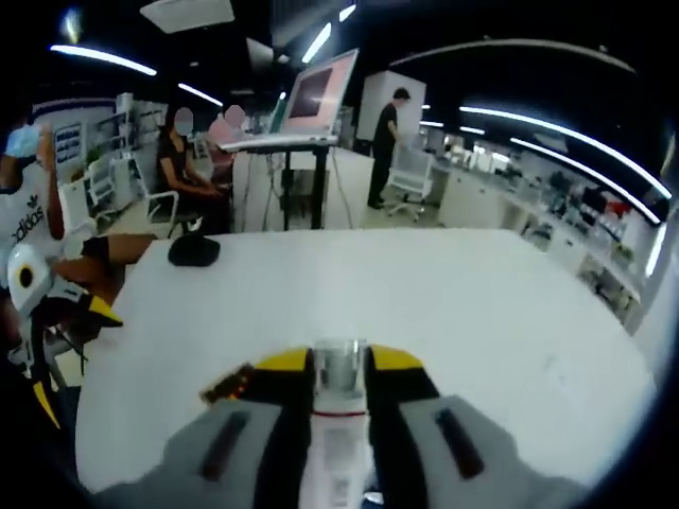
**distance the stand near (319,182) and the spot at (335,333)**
My estimate is 1.9 feet.

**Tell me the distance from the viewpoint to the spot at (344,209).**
6.5 feet, roughly.

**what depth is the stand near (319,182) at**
About 2.3 feet.

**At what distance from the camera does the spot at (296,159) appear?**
Looks like 5.3 feet.

